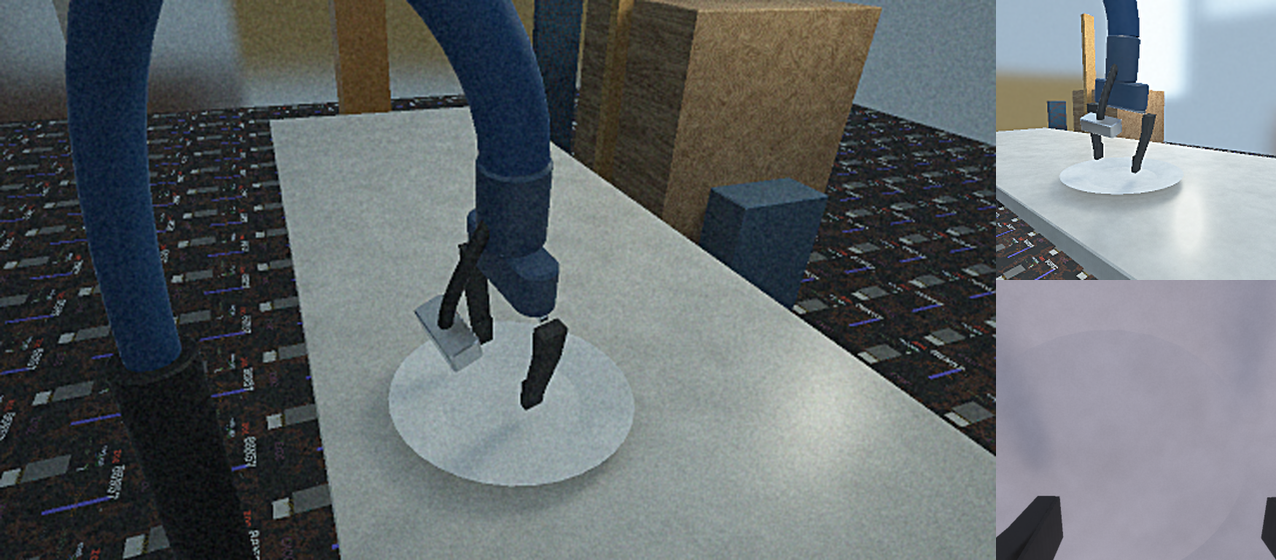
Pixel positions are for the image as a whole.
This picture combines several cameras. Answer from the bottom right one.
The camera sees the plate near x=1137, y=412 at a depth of 10.6 cm.
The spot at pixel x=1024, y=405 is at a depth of 9.8 cm.
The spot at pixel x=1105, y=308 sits 8.8 cm from the camera.
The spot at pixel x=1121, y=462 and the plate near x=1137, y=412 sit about 2.7 cm from each other.
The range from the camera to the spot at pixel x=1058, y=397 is 9.9 cm.
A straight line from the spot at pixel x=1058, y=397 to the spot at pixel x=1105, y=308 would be 4.1 cm long.
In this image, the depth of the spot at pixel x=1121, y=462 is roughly 11.4 cm.
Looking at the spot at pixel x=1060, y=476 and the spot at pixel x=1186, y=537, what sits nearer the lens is the spot at pixel x=1060, y=476.
